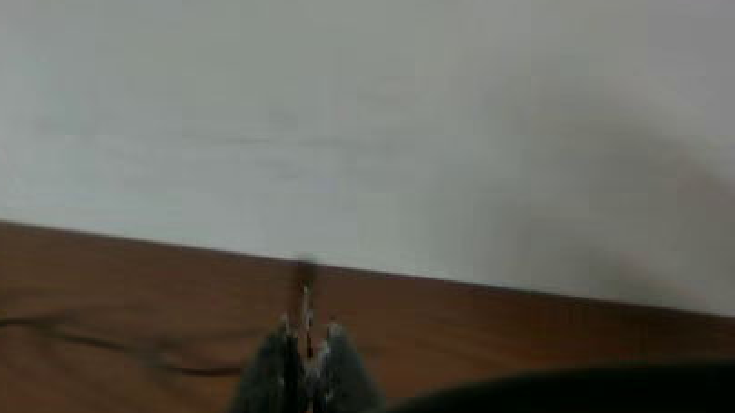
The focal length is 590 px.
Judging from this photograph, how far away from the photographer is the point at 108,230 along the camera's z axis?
53.3 centimetres

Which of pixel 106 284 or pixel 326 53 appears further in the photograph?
pixel 106 284

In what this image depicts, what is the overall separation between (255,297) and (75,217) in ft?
0.66

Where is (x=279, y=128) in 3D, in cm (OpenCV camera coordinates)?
(-5.8, -5.1, 38.0)

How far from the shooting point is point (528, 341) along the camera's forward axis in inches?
17.06

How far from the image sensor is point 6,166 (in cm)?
48.9

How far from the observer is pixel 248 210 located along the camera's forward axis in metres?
0.46

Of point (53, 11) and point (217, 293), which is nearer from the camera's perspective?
point (53, 11)

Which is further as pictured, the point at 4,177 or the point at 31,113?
the point at 4,177

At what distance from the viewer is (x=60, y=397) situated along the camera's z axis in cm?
43.9

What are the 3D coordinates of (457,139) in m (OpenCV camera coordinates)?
(0.052, -0.040, 0.355)

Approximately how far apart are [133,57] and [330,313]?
24.0 cm

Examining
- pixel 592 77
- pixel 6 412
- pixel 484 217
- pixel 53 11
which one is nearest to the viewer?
pixel 592 77

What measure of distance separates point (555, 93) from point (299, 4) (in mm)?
142

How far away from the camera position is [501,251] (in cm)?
42.7

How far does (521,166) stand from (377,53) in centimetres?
11.2

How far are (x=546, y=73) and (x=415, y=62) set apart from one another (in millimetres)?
66

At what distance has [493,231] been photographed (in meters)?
0.41

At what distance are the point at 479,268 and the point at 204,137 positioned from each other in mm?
220

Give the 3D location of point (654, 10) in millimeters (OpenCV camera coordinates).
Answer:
(126, -88, 273)

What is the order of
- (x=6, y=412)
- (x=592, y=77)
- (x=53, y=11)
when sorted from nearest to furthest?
(x=592, y=77)
(x=53, y=11)
(x=6, y=412)

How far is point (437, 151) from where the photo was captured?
36.6cm

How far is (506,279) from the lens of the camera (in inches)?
17.71
